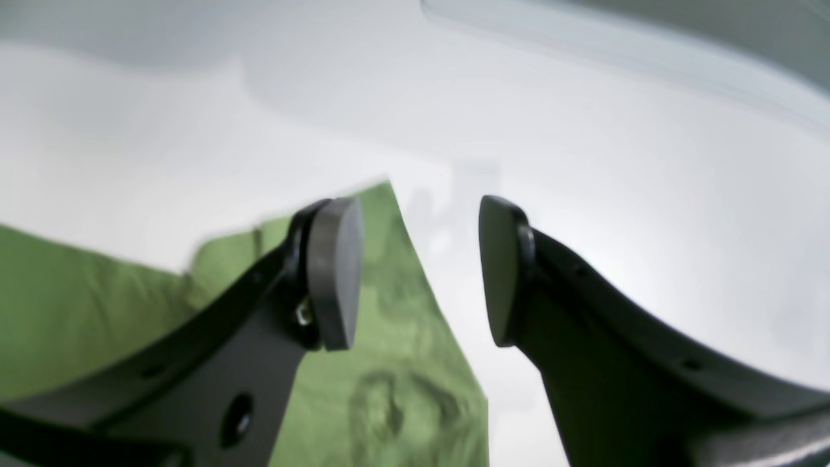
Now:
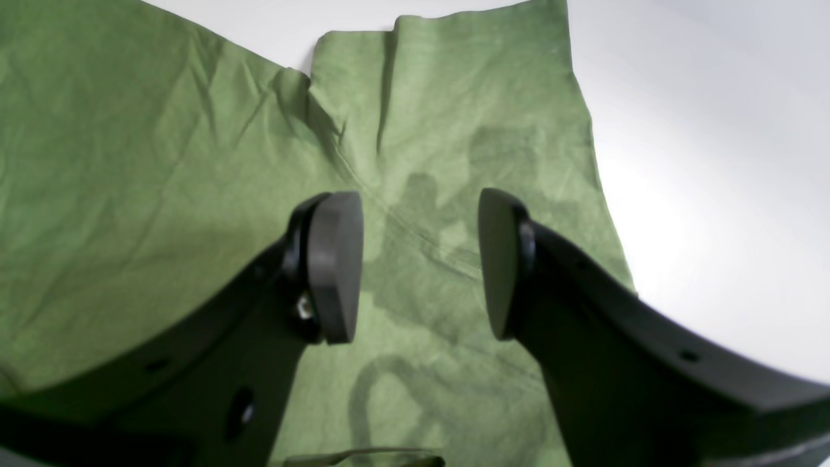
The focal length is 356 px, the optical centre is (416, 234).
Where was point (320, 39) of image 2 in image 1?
[201, 248]
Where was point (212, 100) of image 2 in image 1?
[112, 313]
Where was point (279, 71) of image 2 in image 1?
[168, 277]
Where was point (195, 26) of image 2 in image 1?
[92, 253]
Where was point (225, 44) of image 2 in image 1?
[120, 263]
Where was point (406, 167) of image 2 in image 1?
hidden
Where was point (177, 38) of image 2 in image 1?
[78, 266]
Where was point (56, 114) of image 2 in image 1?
out of view
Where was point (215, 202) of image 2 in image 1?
hidden
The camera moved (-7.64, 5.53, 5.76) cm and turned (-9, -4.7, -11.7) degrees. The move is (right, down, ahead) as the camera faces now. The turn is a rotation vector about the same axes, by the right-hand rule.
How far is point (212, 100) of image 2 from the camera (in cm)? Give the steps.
Match in image 1: (112, 313)
Lens distortion: small
With the camera's turn undone = (112, 313) rotated by (9, 4.7, 11.7) degrees = (158, 198)
Disparity in y = 198 - 100 = 98 px
Pixels from centre = 198 - 234 = -36 px
Depth = (focal length × move down - pixels from centre × move ahead) / disparity = (356 × 5.53 - (-36) × 5.76) / 98 = (1968.68 - (-207.36)) / 98 = 2176.04 / 98 = 22.2 cm
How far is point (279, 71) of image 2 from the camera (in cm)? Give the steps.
Match in image 1: (168, 277)
Lens distortion: small
With the camera's turn undone = (168, 277) rotated by (9, 4.7, 11.7) degrees = (210, 175)
Disparity in y = 175 - 71 = 104 px
Pixels from centre = 175 - 234 = -59 px
Depth = (focal length × move down - pixels from centre × move ahead) / disparity = (356 × 5.53 - (-59) × 5.76) / 104 = (1968.68 - (-339.84)) / 104 = 2308.52 / 104 = 22.2 cm
